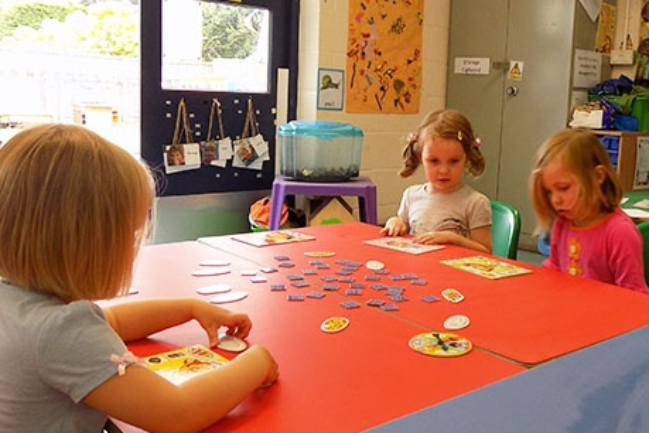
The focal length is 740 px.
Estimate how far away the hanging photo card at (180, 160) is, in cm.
419.5
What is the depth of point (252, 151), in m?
4.500
